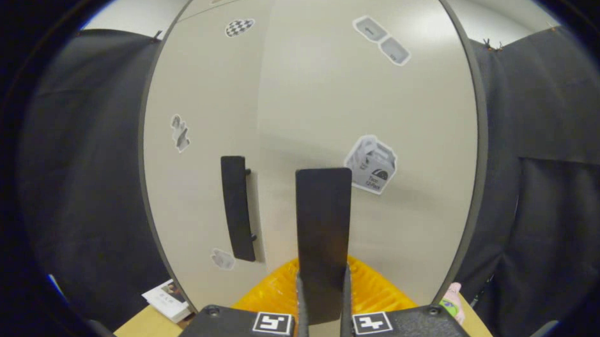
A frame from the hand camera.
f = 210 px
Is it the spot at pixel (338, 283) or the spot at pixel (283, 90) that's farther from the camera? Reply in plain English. Looks like the spot at pixel (283, 90).
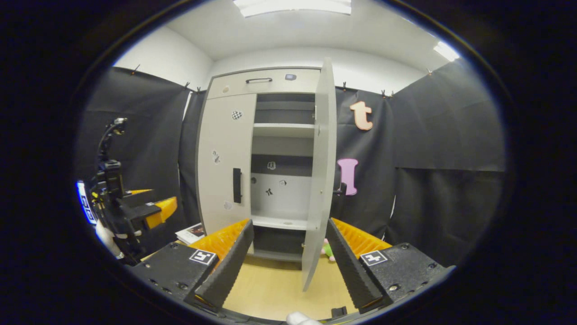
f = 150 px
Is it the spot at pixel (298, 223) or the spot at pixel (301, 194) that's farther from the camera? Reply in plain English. Looks like the spot at pixel (301, 194).
